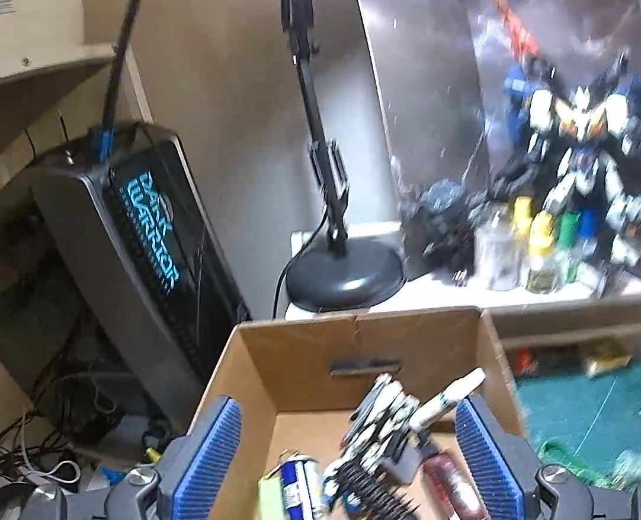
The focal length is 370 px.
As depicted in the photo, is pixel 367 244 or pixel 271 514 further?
pixel 367 244

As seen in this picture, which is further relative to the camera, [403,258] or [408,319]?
[403,258]

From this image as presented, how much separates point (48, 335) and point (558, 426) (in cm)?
100.1

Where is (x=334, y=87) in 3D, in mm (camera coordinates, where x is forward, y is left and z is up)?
(447, -14, 229)

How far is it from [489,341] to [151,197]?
0.371 metres

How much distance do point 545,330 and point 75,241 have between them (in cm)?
59.0

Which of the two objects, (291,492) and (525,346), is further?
(525,346)

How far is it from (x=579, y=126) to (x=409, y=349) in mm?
311

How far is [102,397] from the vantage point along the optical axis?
63.9 cm

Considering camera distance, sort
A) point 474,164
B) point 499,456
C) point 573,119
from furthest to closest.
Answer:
point 474,164, point 573,119, point 499,456

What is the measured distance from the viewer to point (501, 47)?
366mm

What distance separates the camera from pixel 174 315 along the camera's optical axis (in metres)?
0.377

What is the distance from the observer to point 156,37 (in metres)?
0.428

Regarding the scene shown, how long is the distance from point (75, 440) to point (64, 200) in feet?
2.035

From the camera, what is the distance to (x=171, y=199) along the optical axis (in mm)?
399

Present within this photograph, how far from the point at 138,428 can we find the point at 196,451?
2.305 ft

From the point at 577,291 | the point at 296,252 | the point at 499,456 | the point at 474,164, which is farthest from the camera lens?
the point at 296,252

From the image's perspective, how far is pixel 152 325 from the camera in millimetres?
351

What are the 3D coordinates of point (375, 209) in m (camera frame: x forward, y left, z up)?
(0.515, -0.077, 0.073)

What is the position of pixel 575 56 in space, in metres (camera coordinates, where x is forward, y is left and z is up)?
(0.341, -0.323, 0.286)

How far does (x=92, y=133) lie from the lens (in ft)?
0.995

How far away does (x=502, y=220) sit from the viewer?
0.347 meters

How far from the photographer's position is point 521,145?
39.1cm
